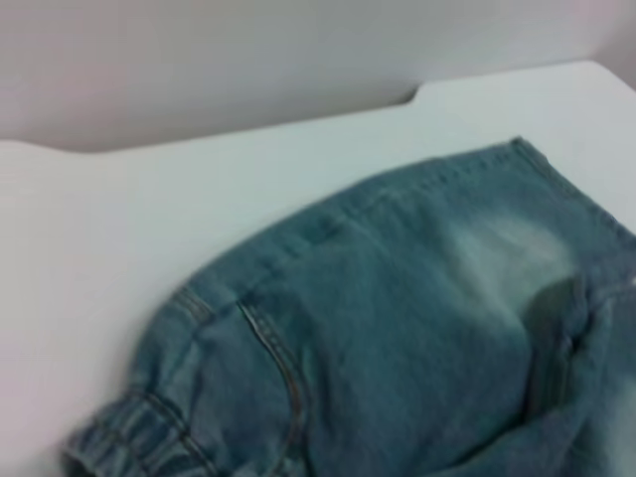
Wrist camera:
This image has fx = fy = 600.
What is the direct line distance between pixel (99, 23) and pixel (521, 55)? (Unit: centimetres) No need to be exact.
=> 49 cm
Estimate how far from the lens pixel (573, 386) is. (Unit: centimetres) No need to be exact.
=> 34 cm
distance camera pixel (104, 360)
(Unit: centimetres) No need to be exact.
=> 29 cm
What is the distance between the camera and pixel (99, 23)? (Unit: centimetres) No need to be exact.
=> 34 cm
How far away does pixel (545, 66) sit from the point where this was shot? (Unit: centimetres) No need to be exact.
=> 74 cm
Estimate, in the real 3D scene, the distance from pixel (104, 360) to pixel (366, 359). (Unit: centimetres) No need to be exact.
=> 14 cm
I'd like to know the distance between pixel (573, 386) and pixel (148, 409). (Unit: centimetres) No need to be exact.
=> 23 cm
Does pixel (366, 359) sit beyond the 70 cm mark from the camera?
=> No
